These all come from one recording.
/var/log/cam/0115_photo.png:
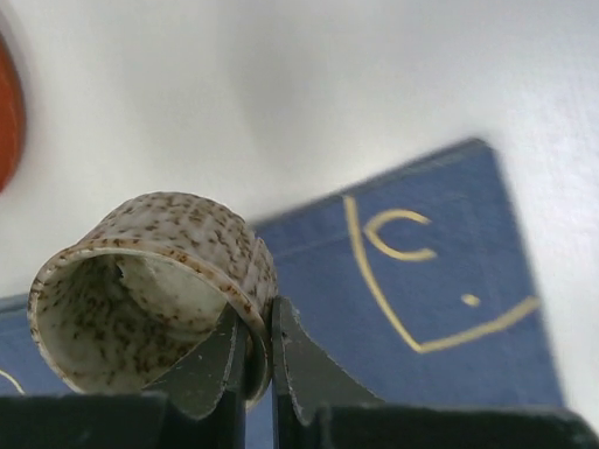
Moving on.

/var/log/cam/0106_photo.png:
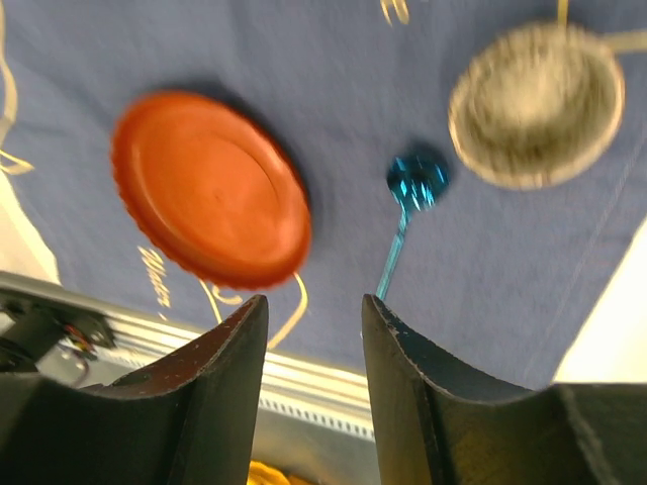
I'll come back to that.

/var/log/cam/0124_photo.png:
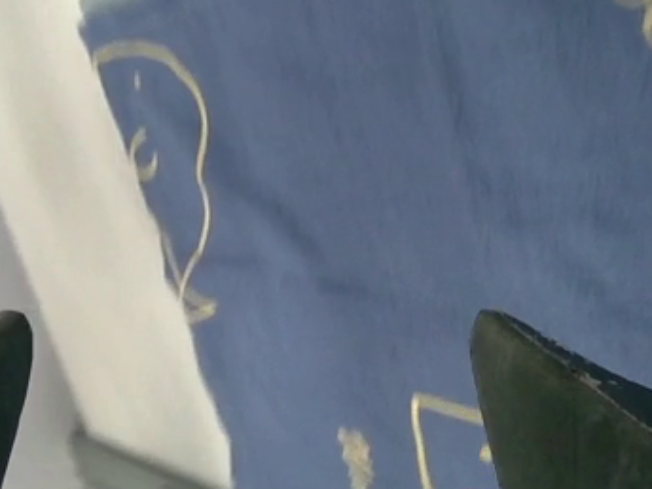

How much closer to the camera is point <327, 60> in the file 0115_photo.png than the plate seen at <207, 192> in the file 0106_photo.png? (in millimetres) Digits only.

81

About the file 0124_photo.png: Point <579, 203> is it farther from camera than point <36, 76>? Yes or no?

no

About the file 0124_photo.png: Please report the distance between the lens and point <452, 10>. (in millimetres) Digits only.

318

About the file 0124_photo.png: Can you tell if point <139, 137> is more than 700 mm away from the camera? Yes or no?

no

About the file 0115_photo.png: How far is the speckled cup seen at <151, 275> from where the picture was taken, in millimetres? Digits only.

158

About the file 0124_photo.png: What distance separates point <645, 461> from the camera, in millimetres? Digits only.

87

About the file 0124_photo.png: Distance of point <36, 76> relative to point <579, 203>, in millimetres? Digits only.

471

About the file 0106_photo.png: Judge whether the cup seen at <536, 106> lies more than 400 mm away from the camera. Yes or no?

no

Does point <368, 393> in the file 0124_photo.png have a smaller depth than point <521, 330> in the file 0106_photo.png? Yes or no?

no

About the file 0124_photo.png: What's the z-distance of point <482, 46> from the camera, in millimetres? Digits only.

315

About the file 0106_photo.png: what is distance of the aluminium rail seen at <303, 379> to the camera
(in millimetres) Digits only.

465

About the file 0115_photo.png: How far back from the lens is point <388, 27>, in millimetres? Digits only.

230

